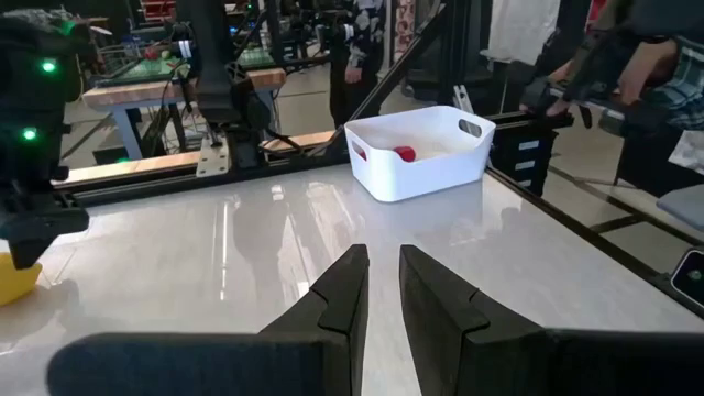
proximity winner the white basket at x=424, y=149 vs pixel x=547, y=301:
Pixel x=547, y=301
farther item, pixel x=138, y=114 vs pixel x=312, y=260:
Pixel x=138, y=114
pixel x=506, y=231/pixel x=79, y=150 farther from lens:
Pixel x=79, y=150
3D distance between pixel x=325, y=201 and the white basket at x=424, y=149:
8.3 inches
